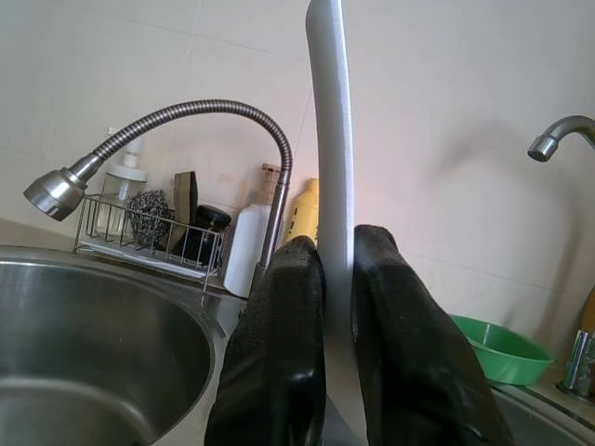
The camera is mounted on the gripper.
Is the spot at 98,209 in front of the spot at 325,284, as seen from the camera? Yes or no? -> No.
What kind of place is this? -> It looks like a kitchen sink area with a pale wall behind it.
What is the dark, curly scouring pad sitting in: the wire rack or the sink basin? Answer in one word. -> Rack
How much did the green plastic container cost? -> I can't tell its price from the photo.
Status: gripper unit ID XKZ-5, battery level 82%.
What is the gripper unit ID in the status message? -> The gripper unit ID is XKZ-5.
